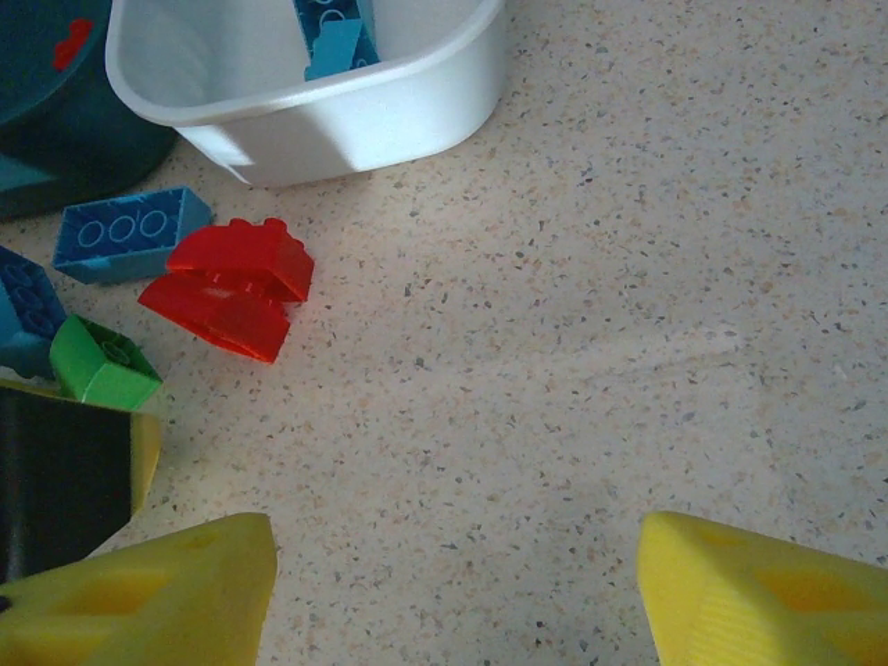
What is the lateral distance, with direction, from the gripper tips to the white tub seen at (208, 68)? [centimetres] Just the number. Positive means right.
-12.1
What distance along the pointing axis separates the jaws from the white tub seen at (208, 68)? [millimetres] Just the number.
233
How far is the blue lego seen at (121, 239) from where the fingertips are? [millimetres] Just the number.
226
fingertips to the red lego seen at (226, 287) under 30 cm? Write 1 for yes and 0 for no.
1
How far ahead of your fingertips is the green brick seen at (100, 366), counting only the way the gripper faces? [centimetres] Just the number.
11.1
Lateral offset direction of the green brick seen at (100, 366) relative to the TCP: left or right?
left
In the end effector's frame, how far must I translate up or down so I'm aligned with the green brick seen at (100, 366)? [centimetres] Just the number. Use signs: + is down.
2.9
